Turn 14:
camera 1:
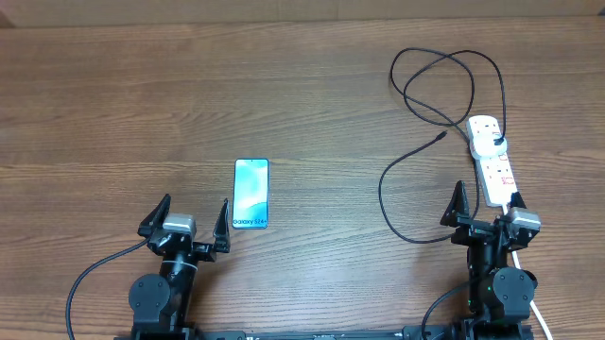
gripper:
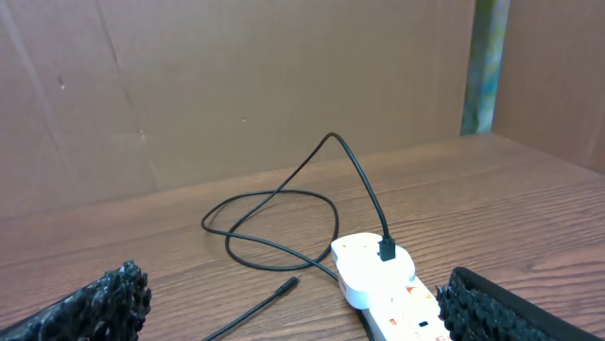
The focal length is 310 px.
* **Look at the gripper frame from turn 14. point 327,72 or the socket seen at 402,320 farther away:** Point 327,72
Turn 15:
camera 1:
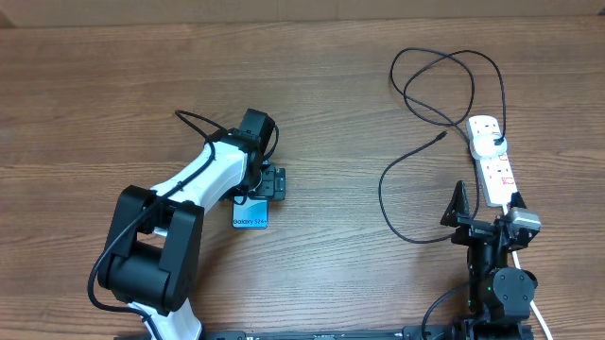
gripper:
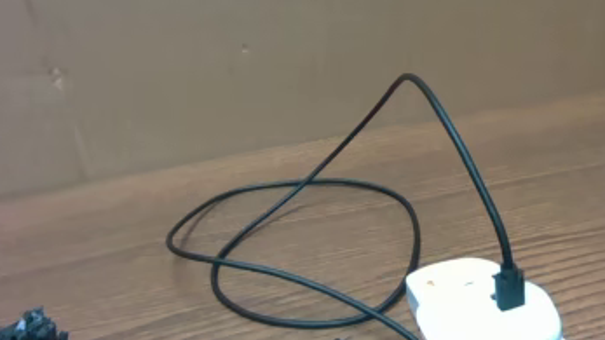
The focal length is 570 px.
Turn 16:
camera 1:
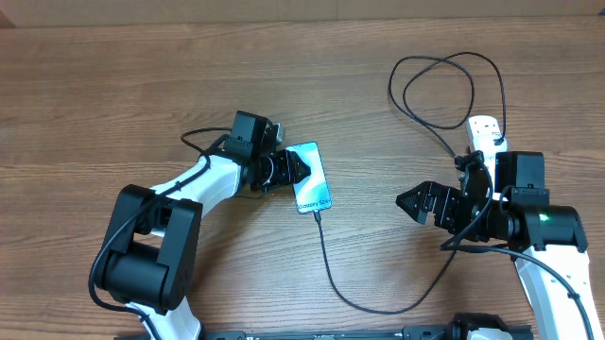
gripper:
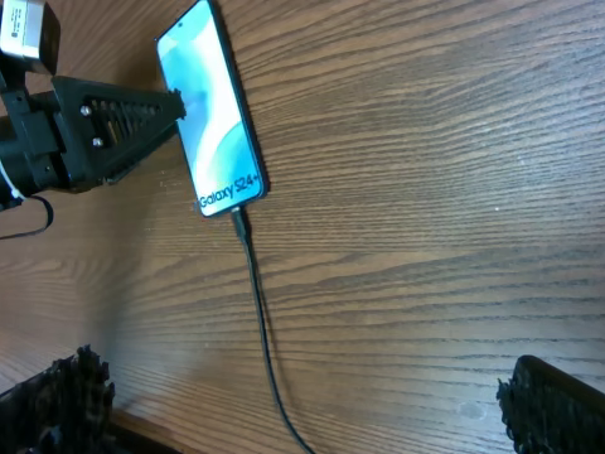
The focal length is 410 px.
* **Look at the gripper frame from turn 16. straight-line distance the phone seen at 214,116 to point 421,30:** 0.164 metres
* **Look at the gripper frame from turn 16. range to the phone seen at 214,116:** 0.315 metres
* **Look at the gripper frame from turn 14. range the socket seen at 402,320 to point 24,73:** 0.659 metres
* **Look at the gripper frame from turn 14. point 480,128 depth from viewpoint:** 0.682 metres
